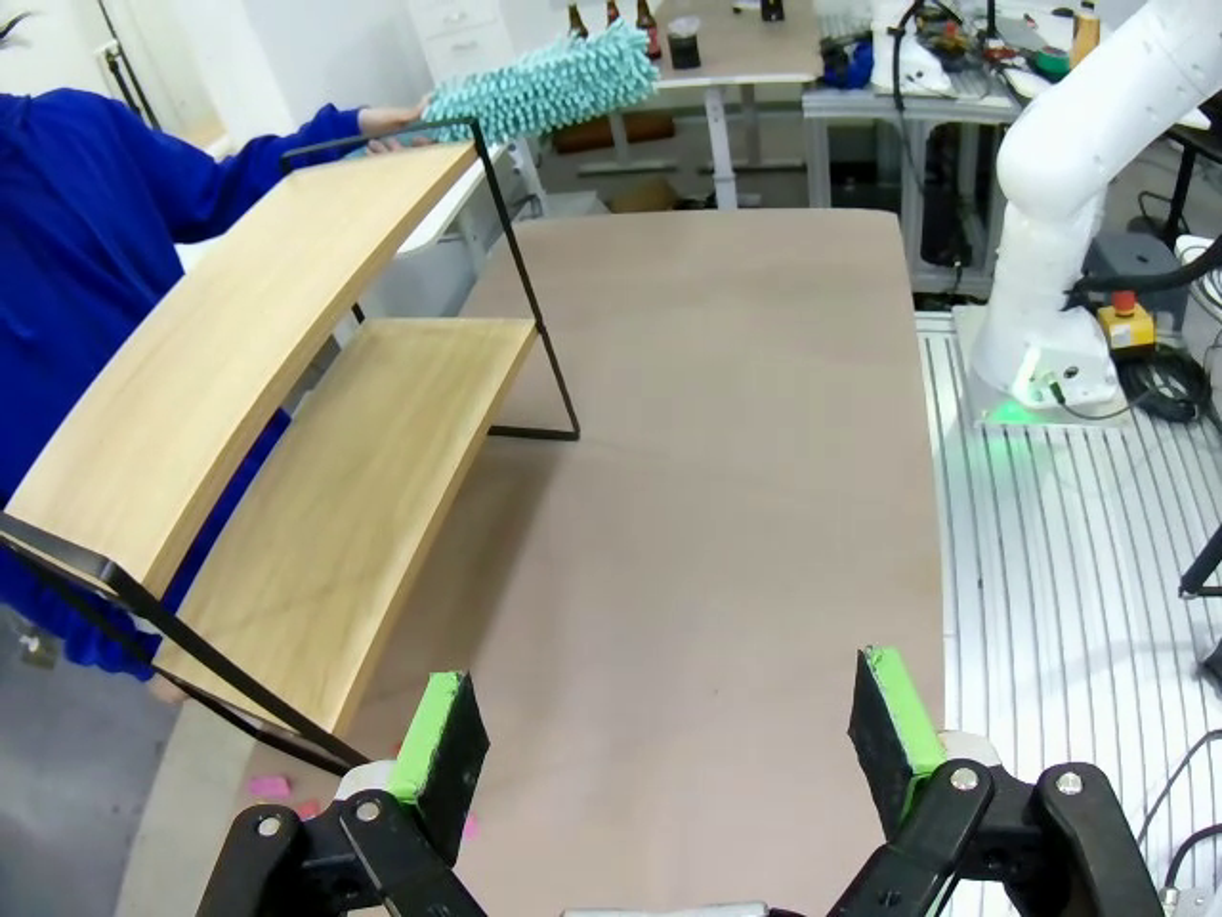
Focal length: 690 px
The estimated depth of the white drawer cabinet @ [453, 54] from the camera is 1749 millimetres.
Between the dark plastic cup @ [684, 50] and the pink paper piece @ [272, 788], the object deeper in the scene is the dark plastic cup.
